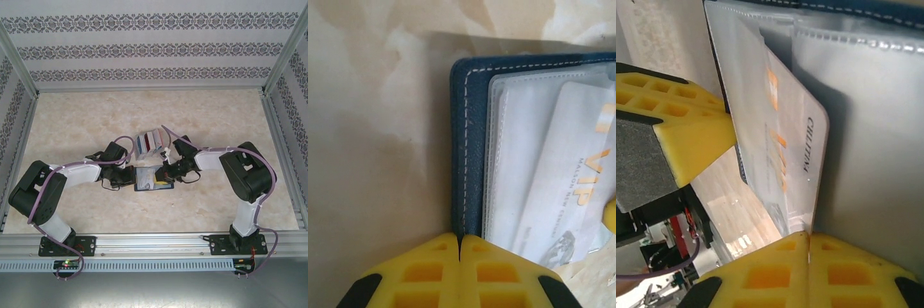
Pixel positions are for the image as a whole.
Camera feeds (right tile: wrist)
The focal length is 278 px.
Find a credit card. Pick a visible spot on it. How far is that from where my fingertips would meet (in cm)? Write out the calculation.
Where the fingertips would meet: at (810, 246), depth ≈ 9.3 cm
Credit card: at (782, 150), depth ≈ 8.8 cm
Ahead = object depth - fingertip depth = 8.8 - 9.3 = -0.5 cm
Right of the fingertips ≈ -0.9 cm
Down from the fingertips ≈ -3.3 cm
Straight-line distance = √(ahead² + right² + down²) = √((-0.5)² + (-0.9)² + (-3.3)²) = 3.5 cm
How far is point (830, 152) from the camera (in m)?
0.073
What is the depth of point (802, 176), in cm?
8.1
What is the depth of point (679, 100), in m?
0.133
